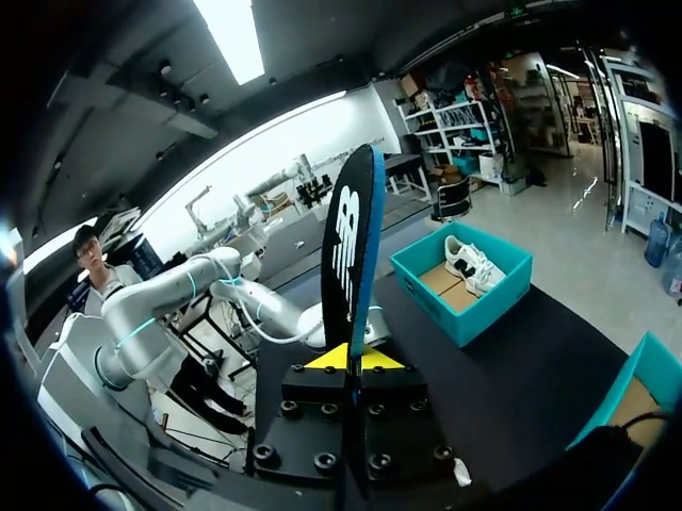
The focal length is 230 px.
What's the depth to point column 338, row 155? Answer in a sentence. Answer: It's 3.74 m away.
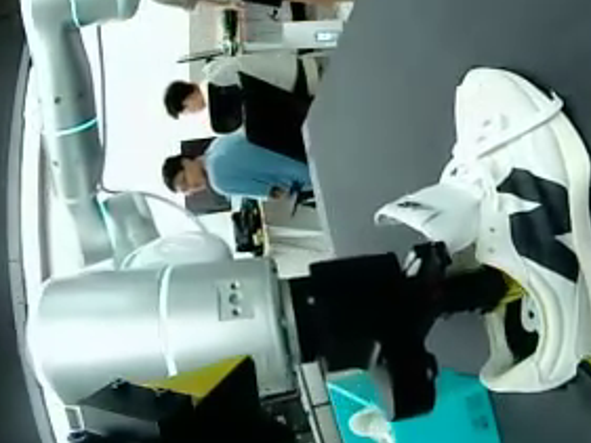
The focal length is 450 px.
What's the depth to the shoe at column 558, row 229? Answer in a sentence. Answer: It's 0.29 m away.
